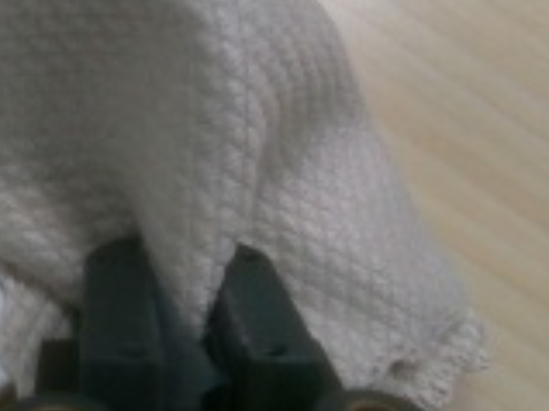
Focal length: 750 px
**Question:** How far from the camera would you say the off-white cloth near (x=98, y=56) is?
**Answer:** About 8.6 centimetres.

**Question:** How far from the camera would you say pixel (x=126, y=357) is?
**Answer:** About 7.4 centimetres.

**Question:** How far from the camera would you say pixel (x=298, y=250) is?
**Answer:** About 10.3 centimetres.

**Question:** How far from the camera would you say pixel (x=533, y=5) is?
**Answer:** About 20.2 centimetres.

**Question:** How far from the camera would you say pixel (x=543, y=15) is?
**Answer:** About 20.1 centimetres.

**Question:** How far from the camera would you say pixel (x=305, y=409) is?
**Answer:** About 7.6 centimetres.

